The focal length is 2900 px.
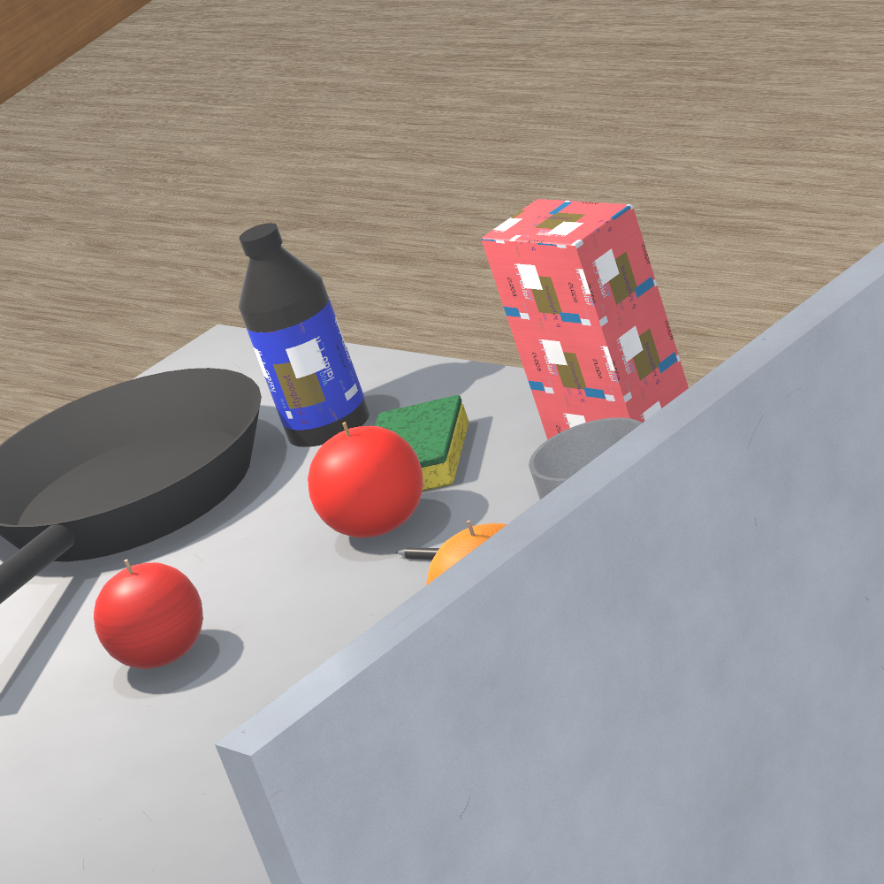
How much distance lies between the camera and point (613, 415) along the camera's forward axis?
201.6 cm

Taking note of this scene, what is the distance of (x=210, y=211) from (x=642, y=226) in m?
1.053

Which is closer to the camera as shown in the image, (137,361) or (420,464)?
(420,464)

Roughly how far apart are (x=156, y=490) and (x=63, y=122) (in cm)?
411.6

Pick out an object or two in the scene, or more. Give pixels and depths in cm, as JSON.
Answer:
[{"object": "pan", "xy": [123, 467], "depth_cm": 227.4}, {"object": "bottle", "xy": [298, 342], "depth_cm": 216.8}]

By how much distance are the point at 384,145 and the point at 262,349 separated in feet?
10.745

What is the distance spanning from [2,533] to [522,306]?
0.439 meters

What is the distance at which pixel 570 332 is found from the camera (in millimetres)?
2002

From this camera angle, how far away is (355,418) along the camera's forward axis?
2.207 metres

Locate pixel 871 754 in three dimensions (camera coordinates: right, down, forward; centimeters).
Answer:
(17.7, 12.9, 119.9)

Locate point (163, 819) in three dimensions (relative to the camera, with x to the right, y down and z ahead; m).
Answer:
(-0.171, 0.231, 1.775)

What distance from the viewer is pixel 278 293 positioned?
7.076 feet

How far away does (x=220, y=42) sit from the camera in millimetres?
6396

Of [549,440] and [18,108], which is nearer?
[549,440]

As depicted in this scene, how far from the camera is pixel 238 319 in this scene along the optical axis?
4.849 meters

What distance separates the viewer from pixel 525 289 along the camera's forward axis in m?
2.012

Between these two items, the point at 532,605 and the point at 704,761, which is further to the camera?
the point at 704,761

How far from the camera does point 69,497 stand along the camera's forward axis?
88.76 inches
